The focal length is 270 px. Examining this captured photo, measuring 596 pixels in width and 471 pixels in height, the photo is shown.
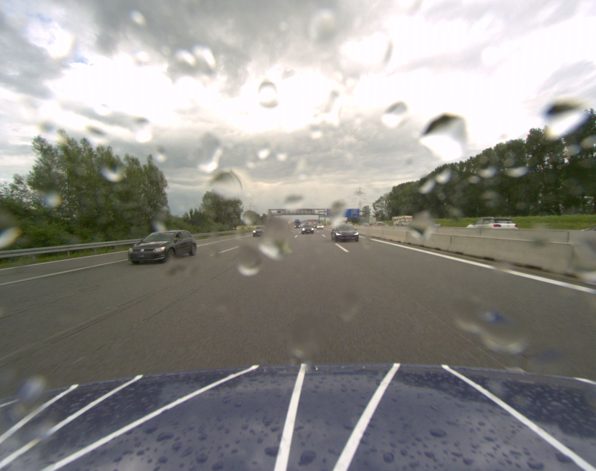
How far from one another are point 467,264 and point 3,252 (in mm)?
23133

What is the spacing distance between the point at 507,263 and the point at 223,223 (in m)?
52.0

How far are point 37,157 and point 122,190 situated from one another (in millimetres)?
5782

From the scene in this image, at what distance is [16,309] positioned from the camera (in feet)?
20.7

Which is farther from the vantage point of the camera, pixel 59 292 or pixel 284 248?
pixel 284 248

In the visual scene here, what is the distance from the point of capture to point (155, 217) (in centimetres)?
2891

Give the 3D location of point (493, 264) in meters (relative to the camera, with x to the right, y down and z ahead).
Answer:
(7.34, 1.07, 10.13)

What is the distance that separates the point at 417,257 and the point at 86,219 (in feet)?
79.2

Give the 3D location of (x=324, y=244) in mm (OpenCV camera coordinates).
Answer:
(2052, 681, 20917)

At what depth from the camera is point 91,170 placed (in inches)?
917

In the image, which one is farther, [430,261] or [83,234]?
[83,234]

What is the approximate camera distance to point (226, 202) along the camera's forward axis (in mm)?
56645

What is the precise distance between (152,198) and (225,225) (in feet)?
79.6

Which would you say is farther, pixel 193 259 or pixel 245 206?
pixel 245 206

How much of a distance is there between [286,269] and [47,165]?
22.2 meters

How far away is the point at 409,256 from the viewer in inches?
506

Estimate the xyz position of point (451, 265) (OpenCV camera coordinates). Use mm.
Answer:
(5635, 1099, 9944)

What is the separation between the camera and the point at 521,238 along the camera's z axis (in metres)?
14.3

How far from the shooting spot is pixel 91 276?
10184 mm

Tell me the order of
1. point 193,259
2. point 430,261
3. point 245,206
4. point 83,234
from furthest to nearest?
1. point 245,206
2. point 83,234
3. point 193,259
4. point 430,261

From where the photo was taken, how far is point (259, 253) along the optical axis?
16386mm

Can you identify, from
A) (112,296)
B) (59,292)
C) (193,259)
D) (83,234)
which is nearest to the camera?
(112,296)

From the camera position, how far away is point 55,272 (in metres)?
11.5
